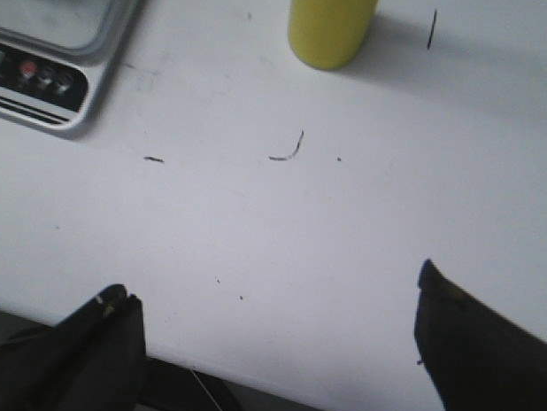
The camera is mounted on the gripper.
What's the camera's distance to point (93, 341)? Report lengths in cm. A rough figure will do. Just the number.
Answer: 9
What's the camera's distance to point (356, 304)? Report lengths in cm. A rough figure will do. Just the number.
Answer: 32
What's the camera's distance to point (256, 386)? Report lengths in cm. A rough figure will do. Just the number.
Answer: 31
